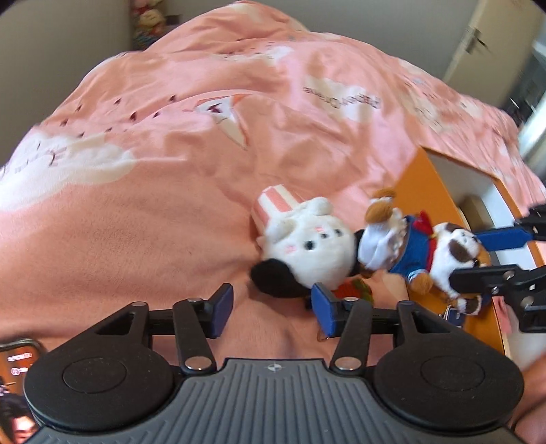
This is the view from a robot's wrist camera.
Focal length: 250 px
Guess how far the white plush animal at column 307, row 246 is from the lens. Answer: around 19.5 cm
For this image, determine the depth of the box at column 420, row 184. Answer: around 28.1 cm
Answer this for the image: the surface at column 67, row 269 closer to the camera than the surface at column 215, row 61? Answer: yes
Compare the depth of the surface at column 369, row 23 and the surface at column 224, row 175. Which is farther? Answer: the surface at column 369, row 23
What's the range from the camera to the surface at column 309, row 29? Answer: around 145.9 cm
How far does the surface at column 117, row 198 lie from the point of view of this shot? Answer: around 14.8 cm
Looking at this photo, what's the depth of the surface at column 227, row 257? Answer: around 20.8 cm
what is distance between the surface at column 215, row 61 and the white plush animal at column 307, row 246 Answer: around 41.2 cm
